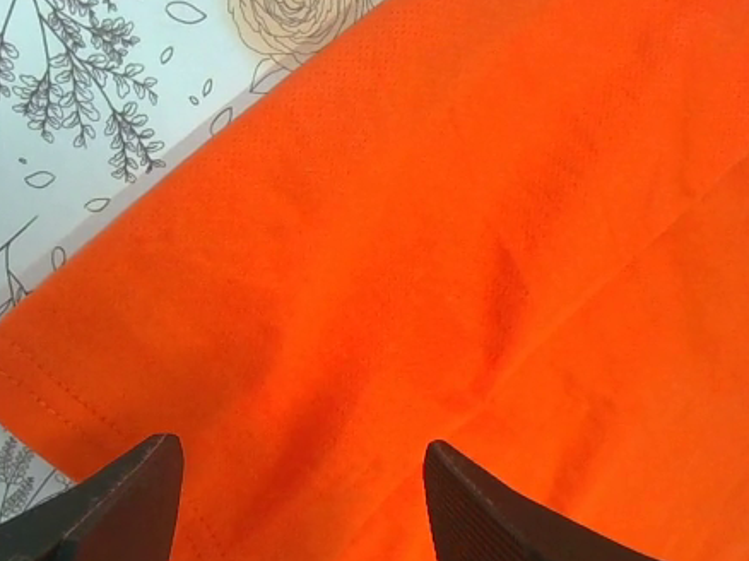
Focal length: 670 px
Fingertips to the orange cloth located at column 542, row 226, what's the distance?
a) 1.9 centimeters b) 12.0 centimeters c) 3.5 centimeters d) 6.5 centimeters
b
